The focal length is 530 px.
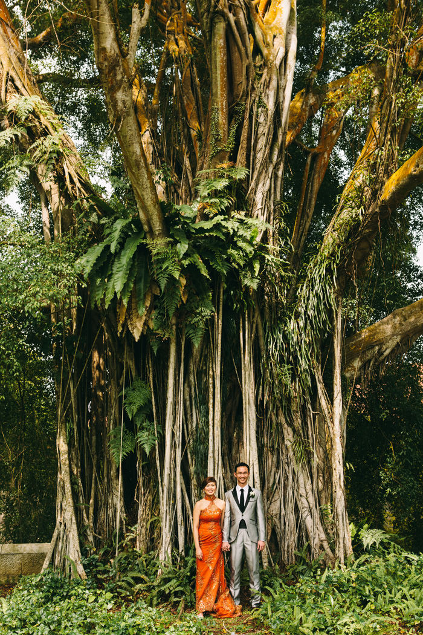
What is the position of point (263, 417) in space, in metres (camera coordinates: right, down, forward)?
(0.59, 1.15, 6.07)

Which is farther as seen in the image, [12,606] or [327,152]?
[327,152]

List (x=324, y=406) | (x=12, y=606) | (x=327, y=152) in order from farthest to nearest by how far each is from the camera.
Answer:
(x=327, y=152), (x=324, y=406), (x=12, y=606)

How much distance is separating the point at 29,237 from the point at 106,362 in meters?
1.82

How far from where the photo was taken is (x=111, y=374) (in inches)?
247

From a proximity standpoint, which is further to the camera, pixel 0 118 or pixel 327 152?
pixel 327 152

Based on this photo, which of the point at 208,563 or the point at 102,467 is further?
the point at 102,467

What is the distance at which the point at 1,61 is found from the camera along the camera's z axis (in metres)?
5.97

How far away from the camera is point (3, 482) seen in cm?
831

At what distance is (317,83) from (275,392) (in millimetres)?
6033

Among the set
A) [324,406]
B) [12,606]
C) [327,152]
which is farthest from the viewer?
[327,152]

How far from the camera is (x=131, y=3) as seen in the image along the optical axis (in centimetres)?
796

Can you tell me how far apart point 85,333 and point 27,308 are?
138cm

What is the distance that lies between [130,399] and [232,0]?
4930 mm

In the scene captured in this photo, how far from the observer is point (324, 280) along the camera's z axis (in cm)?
600

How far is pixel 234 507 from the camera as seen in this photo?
16.7 feet

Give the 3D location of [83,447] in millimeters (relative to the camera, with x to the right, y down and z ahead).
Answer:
(-1559, 1581, 6402)

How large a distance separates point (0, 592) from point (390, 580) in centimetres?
439

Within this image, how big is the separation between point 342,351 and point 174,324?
7.08ft

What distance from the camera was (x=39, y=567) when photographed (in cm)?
649

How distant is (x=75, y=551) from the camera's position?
558 cm

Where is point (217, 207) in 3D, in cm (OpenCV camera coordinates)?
(7, -115, 552)

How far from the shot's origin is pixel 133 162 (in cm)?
481
